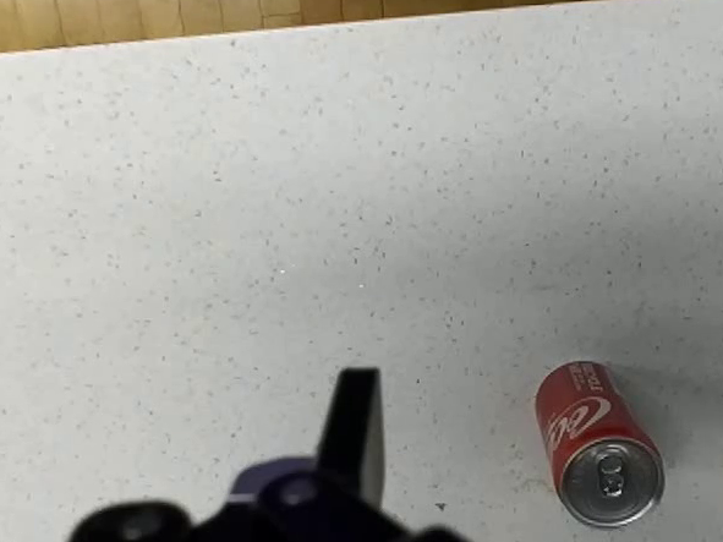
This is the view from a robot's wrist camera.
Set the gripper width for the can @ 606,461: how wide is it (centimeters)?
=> Close to 4.9 centimeters.
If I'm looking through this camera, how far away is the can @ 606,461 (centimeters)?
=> About 44.6 centimeters from the camera.
